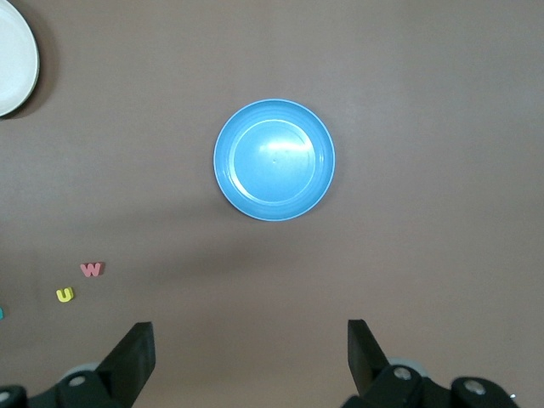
Question: For a two-finger grasp, how wide is the blue plate (mm)?
Answer: 195

Question: What depth does the camera see the blue plate at (mm)?
Answer: 548

